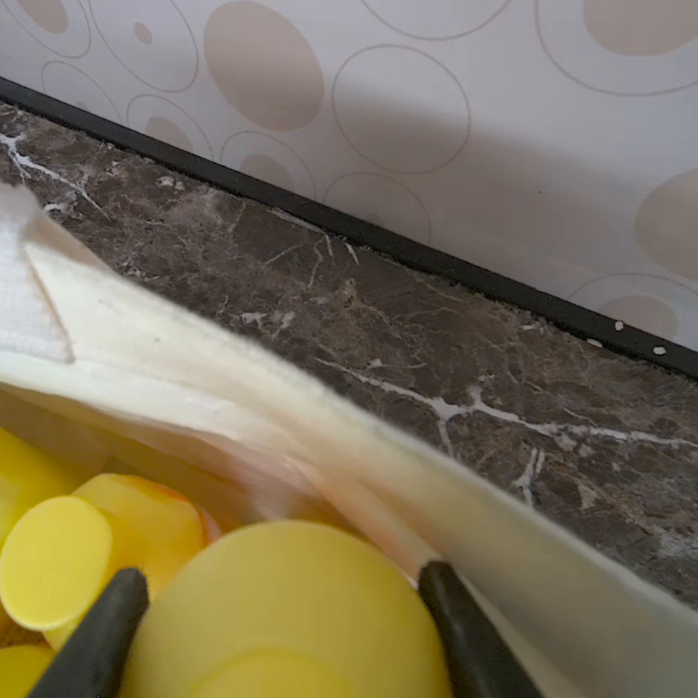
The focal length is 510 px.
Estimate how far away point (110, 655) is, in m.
0.07
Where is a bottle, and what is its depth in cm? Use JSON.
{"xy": [278, 652], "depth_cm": 6.9}
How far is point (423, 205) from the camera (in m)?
0.43
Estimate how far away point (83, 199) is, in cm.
47.4
